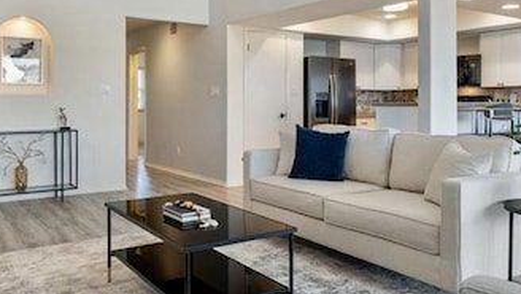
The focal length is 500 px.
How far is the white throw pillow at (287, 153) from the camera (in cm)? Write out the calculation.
Opposite edges: (289, 127), (284, 176)
Real span ≈ 41.8 cm
Span in the image = √((289 - 284)² + (176 - 127)²) = 49 px
Distance = focal length × real span / span in the image = 500 × 41.8 / 49 = 426.5 cm
